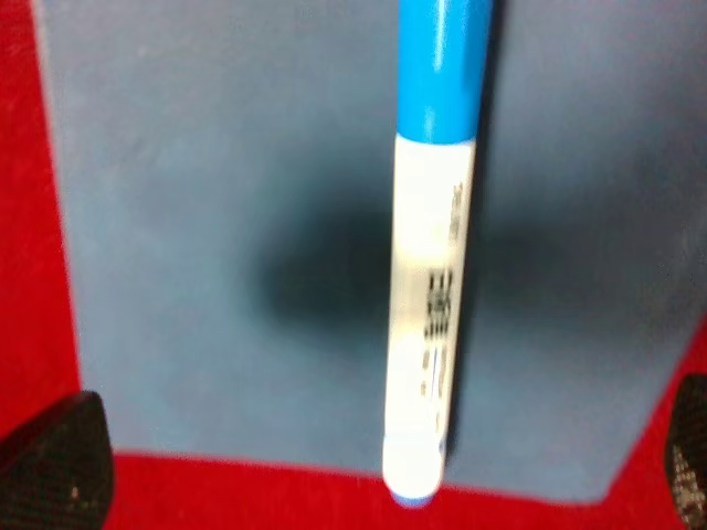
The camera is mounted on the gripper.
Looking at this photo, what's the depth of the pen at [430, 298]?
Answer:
Looks like 144 millimeters.
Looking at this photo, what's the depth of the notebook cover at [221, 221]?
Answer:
Looks like 152 millimeters.
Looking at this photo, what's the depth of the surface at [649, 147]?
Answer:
Looks like 137 millimeters.
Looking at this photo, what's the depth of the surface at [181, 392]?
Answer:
Looks like 184 millimeters.
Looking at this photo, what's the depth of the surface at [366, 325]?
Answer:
Looks like 166 millimeters.
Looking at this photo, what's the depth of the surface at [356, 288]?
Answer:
Looks like 160 millimeters.
